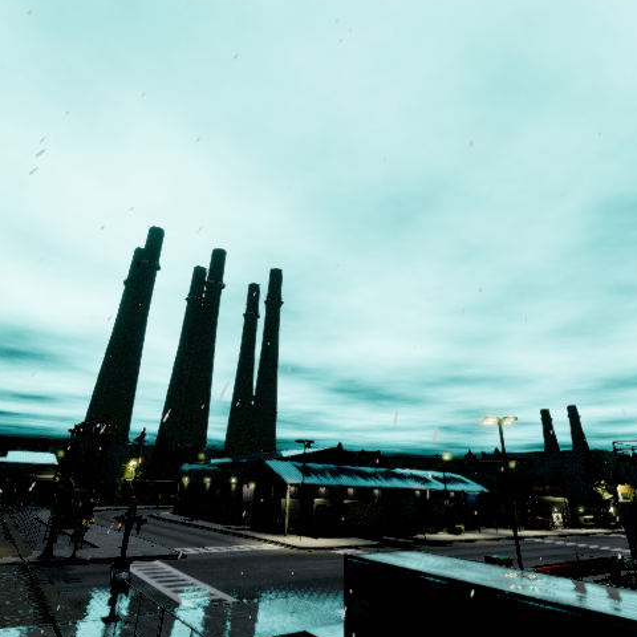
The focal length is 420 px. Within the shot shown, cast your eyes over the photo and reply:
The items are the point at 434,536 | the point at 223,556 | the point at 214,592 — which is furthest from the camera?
the point at 434,536

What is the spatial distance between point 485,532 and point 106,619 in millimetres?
59692

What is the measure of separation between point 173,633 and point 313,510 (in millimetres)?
44360

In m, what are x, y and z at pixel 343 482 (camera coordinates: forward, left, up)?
(56.25, -3.10, -20.81)

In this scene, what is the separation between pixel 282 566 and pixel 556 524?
219 ft

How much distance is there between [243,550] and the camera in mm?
40636

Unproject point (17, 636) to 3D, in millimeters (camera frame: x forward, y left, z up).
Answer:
(16127, 10733, -11292)

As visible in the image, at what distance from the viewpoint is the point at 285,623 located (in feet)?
62.1

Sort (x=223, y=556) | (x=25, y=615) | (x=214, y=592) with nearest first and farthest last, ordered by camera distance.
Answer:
(x=25, y=615), (x=214, y=592), (x=223, y=556)

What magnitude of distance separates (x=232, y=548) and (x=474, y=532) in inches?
1601

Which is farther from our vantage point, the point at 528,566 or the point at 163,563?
the point at 528,566

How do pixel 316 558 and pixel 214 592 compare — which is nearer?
pixel 214 592

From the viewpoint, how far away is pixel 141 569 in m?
30.0

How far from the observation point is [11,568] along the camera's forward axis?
92.1ft

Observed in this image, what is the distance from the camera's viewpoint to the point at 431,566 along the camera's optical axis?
1095 centimetres

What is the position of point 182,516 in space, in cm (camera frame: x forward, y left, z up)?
(7148, 2200, -3189)

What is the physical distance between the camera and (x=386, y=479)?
62581 millimetres

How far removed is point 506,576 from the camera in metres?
9.94

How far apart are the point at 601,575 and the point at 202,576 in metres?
28.9

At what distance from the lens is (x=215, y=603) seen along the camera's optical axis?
74.2 feet

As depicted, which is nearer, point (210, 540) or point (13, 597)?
point (13, 597)

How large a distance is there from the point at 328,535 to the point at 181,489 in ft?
108

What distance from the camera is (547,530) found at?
7338cm
